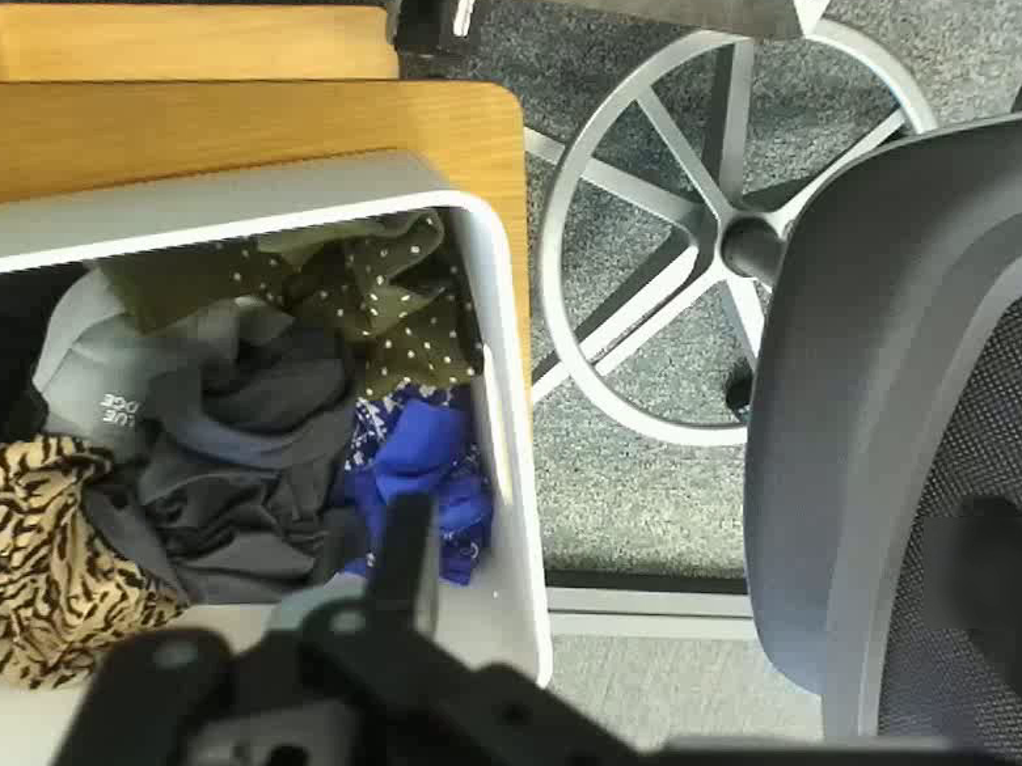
The real-world width of the dark grey garment at (212, 512) is close to 0.13m.
